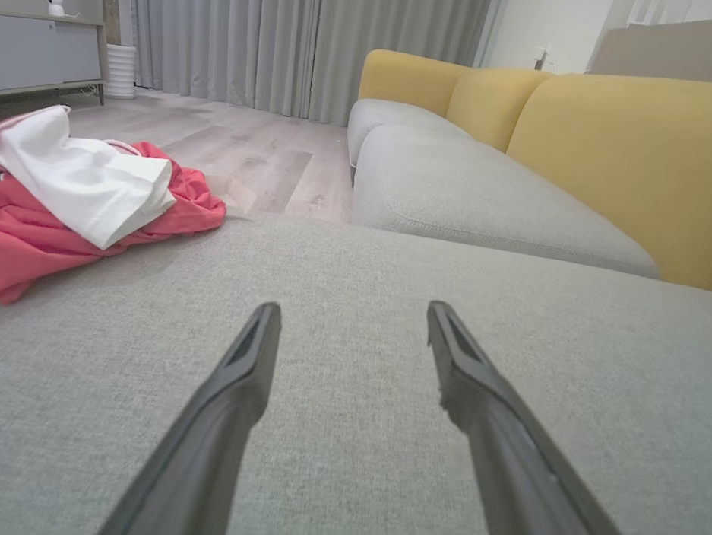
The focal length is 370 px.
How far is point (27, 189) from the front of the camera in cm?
25.1

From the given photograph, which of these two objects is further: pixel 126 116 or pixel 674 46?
pixel 126 116

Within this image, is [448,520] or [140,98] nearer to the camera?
[448,520]

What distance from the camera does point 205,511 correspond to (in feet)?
0.181

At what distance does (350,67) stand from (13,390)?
3.692 metres

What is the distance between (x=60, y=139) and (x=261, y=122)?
9.709ft

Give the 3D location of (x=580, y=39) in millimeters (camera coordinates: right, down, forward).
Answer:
(1053, -1069, 1750)

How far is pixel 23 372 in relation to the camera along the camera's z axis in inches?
7.24

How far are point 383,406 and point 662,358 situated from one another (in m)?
0.248

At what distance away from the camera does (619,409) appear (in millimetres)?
232

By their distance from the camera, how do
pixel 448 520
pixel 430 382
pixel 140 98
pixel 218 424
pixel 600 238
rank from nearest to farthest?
pixel 218 424, pixel 448 520, pixel 430 382, pixel 600 238, pixel 140 98

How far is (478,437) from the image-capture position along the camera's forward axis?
0.073 metres

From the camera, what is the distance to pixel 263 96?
347.5cm

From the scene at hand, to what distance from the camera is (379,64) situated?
266.4 cm

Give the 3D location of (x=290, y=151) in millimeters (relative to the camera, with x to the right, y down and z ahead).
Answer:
(-404, -719, 2324)

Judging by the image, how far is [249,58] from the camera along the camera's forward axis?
3.348m

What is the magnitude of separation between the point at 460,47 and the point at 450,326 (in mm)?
3870

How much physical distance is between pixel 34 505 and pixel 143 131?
2.365 meters

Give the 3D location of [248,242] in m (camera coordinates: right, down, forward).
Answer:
(-0.101, -0.023, 0.350)

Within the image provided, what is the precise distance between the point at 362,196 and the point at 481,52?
9.769 ft

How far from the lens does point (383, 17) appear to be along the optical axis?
126.13 inches

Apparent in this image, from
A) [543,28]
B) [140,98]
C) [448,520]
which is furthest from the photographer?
[140,98]

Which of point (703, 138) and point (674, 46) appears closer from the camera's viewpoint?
point (703, 138)
